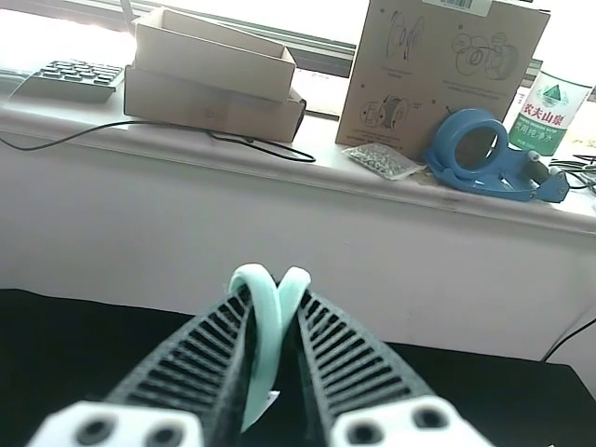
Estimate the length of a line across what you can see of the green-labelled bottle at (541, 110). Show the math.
Actual size ~ 6.7 cm
Edges: (524, 102), (569, 124)
Apparent size = sqrt((569 - 524)**2 + (124 - 102)**2) = 50 px
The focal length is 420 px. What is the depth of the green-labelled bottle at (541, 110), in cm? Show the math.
Distance = focal length * actual size / apparent size = 420 * 6.7 / 50 = 56.3 cm
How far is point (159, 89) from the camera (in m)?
0.433
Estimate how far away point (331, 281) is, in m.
0.558
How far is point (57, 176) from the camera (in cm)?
46.9
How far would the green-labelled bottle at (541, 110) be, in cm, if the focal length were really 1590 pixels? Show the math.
Distance = focal length * actual size / apparent size = 1590 * 6.7 / 50 = 213.1 cm
